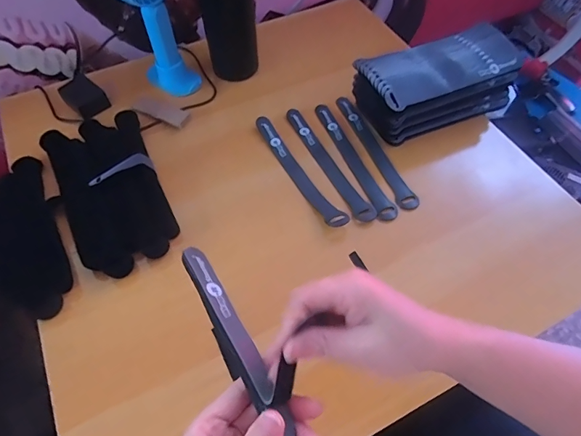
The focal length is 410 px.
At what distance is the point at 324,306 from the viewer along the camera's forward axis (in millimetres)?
257

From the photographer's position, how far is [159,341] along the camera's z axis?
0.414m

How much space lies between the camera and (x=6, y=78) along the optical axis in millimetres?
635

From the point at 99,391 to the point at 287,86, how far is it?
46.8 centimetres

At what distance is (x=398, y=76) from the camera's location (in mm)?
498

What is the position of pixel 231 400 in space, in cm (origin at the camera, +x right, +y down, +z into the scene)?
(-3.9, 11.9, 26.6)

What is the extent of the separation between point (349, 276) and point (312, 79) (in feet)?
1.496

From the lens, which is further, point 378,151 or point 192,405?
point 378,151

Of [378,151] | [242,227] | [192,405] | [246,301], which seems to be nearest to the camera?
[192,405]

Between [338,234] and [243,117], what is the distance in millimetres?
228

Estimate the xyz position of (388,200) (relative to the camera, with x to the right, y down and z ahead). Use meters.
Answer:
(0.118, -0.021, 0.489)

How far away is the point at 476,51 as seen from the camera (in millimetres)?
545

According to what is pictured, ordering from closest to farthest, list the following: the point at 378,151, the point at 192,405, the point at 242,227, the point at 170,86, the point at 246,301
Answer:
1. the point at 192,405
2. the point at 246,301
3. the point at 242,227
4. the point at 378,151
5. the point at 170,86

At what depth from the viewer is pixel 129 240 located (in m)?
0.449

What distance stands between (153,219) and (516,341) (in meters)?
0.375

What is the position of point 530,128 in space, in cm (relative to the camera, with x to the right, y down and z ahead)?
(39.8, -14.7, 67.3)

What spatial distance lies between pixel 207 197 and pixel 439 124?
328 millimetres

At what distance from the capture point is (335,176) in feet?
1.687

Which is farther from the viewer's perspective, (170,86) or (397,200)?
(170,86)

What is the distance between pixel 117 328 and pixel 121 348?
0.023m

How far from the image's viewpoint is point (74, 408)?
366mm

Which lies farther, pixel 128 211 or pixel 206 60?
pixel 206 60

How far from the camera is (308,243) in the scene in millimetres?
463
